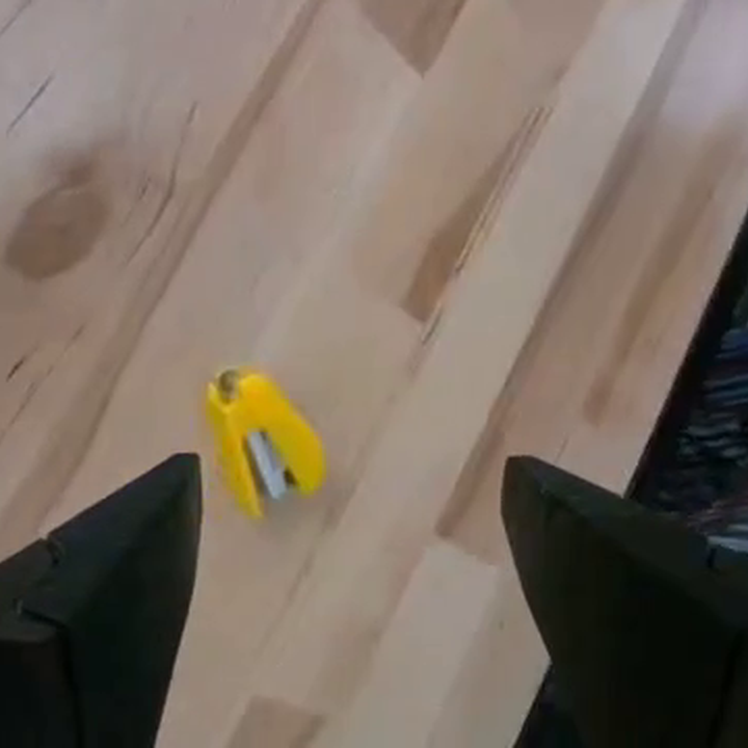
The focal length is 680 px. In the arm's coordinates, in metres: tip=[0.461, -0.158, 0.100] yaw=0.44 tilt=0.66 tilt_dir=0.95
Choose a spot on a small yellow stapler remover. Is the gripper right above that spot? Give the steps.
Small yellow stapler remover: pixel (262, 441)
Spot straight below the gripper: (158, 441)
Error right in the picture ≈ 0.021 m
Error up in the picture ≈ 0.000 m
Picture right, in the arm's axes = (cos(yaw), sin(yaw)) = (cos(0.44), sin(0.44)) = (0.905, 0.426)
Picture up, in the arm's axes = (-sin(yaw), cos(yaw)) = (-0.426, 0.905)
Move = error right * picture right + error up * picture up = 0.021 * (0.905, 0.426) + 0.000 * (-0.426, 0.905) = (0.019, 0.009) m
Target = tip + move = (0.461, -0.158) + (0.019, 0.009) = (0.480, -0.149) m
Distance to move = sqrt(0.019^2 + 0.009^2) = 0.021 m
Lined up (within 0.02 m)? 0.021 >= 0.02, so no
